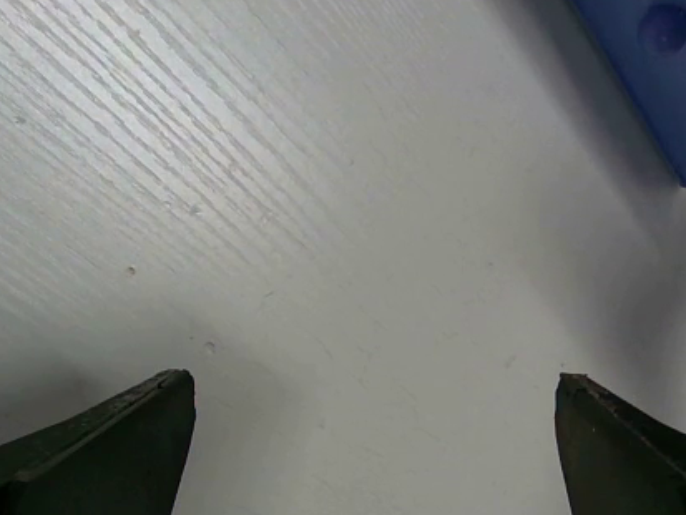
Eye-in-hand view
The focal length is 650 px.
Q: Find out if the point at 558,185 is farther than 5 inches from the camera
A: yes
Q: distance camera the point at 115,142
(in inches)
A: approximately 7.3 inches
Q: Can you tell if the point at 583,88 is closer to the camera than the point at 269,130?
A: no
Q: The point at 449,422 and the point at 558,185: distance, in inches?
A: approximately 4.6 inches
Q: Estimate the distance between the camera and the point at 552,384. (in inches)
A: approximately 12.1 inches
